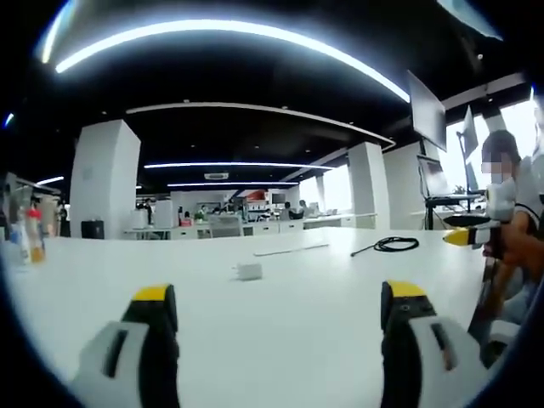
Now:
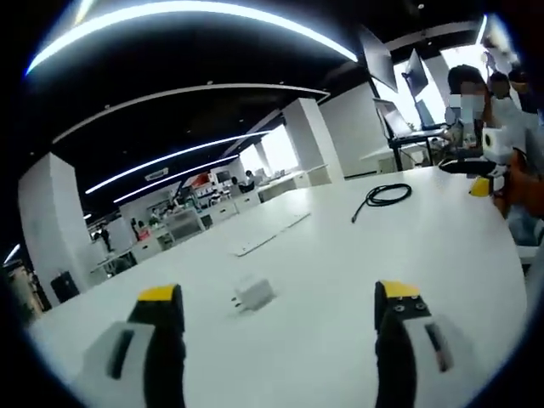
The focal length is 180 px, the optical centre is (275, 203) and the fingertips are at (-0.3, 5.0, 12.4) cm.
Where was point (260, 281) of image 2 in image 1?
[255, 264]
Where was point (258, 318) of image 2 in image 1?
[244, 286]
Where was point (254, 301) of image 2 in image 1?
[246, 276]
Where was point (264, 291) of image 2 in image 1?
[256, 273]
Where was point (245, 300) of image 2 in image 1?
[241, 272]
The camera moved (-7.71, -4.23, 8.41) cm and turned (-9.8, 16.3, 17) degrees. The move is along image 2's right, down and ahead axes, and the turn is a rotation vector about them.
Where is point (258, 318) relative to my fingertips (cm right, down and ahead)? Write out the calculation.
Same point in image 1: (244, 286)
Lens distortion: too large to triangulate
Depth ~ 23.1 cm
Right of the camera ~ -2.6 cm
Down from the camera ~ 17.5 cm
From the fingertips = (right, down, depth) - fingertips = (-2.6, 17.5, 23.1) - (-0.3, 5.0, 12.4) = (-2.3, 12.5, 10.7) cm
Between the fingers? no
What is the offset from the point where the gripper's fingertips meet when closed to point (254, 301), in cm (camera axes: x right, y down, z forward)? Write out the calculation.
Same point in image 1: (246, 276)
Lens distortion: too large to triangulate
Depth ~ 27.2 cm
Right of the camera ~ -3.6 cm
Down from the camera ~ 16.8 cm
From the fingertips = (right, down, depth) - fingertips = (-3.6, 16.8, 27.2) - (-0.3, 5.0, 12.4) = (-3.3, 11.8, 14.8) cm
Between the fingers? no
